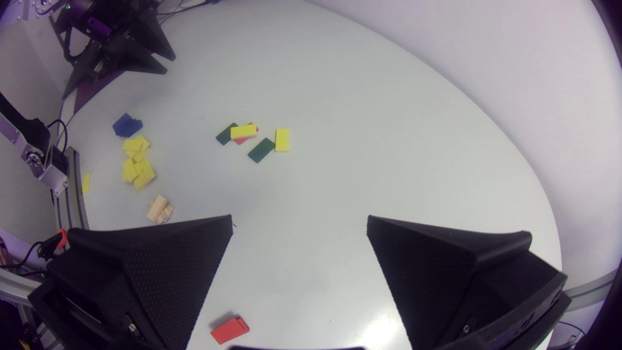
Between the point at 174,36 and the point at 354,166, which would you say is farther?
the point at 174,36

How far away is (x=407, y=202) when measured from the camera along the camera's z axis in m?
0.310

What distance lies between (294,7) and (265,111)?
1.735ft

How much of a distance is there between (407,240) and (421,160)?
12.71 inches

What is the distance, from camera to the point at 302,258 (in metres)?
0.268

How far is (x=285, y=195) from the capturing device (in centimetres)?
31.1

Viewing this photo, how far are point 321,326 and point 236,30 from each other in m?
0.708

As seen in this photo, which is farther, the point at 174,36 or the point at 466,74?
the point at 174,36

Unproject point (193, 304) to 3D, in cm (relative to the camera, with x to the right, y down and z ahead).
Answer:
(-4.3, 5.5, 6.7)

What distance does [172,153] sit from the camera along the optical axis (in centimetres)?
33.8

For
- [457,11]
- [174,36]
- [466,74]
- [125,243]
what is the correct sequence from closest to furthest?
1. [125,243]
2. [457,11]
3. [466,74]
4. [174,36]

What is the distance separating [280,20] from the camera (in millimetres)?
580

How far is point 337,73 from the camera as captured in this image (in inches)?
17.66

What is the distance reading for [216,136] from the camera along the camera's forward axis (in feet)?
1.154

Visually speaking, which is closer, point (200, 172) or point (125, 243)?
point (125, 243)

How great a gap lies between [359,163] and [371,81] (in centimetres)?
21.2

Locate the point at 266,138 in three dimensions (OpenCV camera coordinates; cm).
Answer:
(-5.8, -4.1, 35.0)

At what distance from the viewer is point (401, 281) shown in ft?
0.246

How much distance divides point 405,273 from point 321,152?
0.281m

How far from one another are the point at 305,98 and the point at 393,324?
1.313 feet

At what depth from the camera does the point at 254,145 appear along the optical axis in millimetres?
349

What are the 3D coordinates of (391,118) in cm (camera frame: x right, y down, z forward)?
(16.7, -8.5, 39.1)

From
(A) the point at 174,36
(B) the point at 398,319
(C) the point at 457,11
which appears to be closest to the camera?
(B) the point at 398,319
